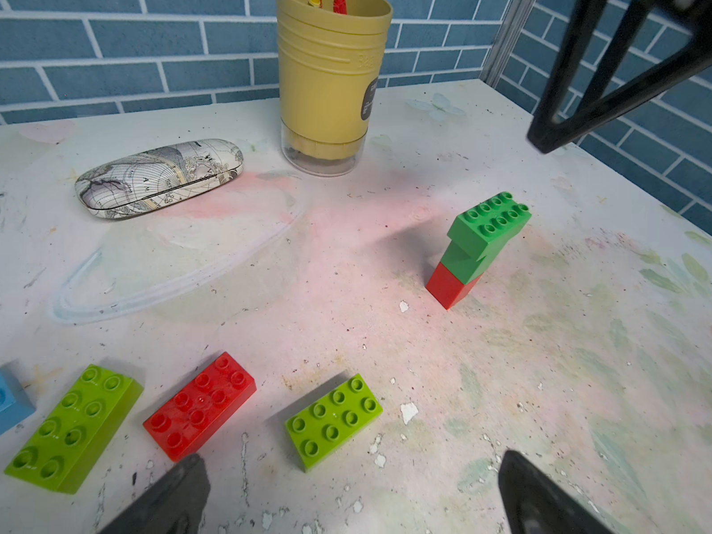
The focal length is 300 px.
The distance from the camera to the surface at 288,277 is 29 cm.
The Euclidean distance from the surface at 458,394 to the surface at 639,184 measures 64 cm.
By my estimate, the surface at 458,394 is 25 cm from the camera.
From the lens, the surface at 18,383 is about 19 cm away.
The distance from the surface at 288,277 to the surface at 18,383 is 20 cm.
The surface at 461,123 appears at a camera distance of 56 cm.
